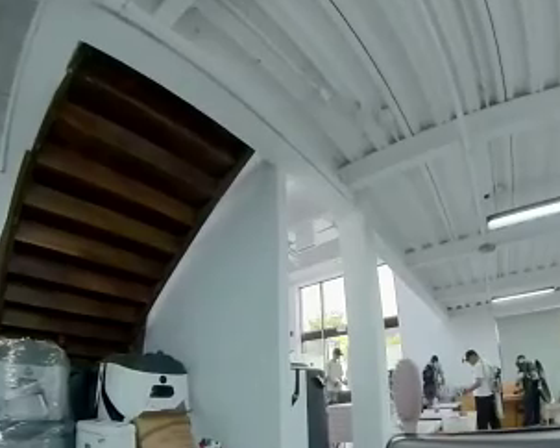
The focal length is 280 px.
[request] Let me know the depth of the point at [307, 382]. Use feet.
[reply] 5.9
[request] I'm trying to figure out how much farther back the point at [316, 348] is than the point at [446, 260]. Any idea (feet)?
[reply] 2.1
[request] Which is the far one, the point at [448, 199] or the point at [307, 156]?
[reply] point at [448, 199]
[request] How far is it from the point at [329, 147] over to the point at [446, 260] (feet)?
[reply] 7.3
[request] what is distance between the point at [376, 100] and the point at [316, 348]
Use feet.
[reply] 11.1
